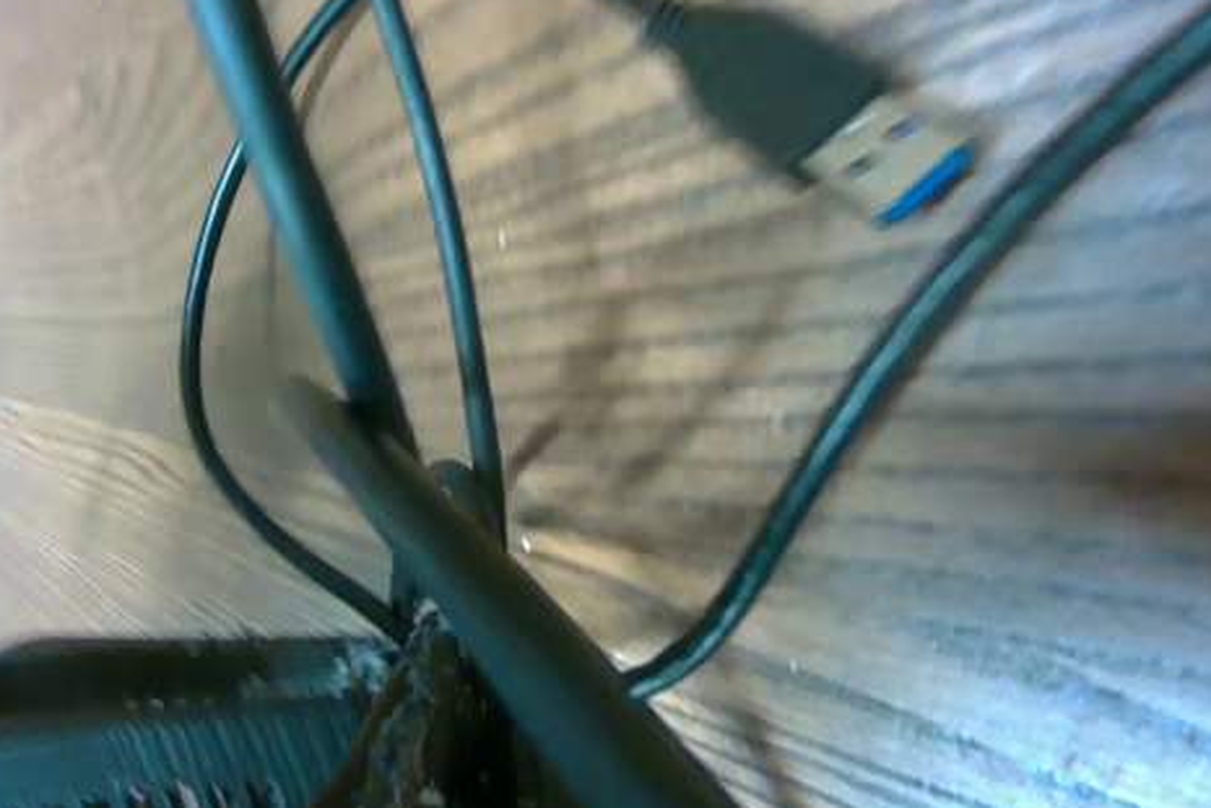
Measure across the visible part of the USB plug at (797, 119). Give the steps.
True span ≈ 1.7 cm
Endpoints: (773, 165), (838, 44)
Apparent span = √((838 - 773)² + (165 - 44)²) = 137 px
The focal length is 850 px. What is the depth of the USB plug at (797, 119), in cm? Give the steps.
Depth = focal length × true span / apparent span = 850 × 1.7 / 137 = 10.5 cm
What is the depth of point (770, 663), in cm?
12.9
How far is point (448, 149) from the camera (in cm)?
16.2
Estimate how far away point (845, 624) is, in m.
0.12
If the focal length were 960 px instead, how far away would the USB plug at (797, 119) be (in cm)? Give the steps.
Depth = focal length × true span / apparent span = 960 × 1.7 / 137 = 11.9 cm
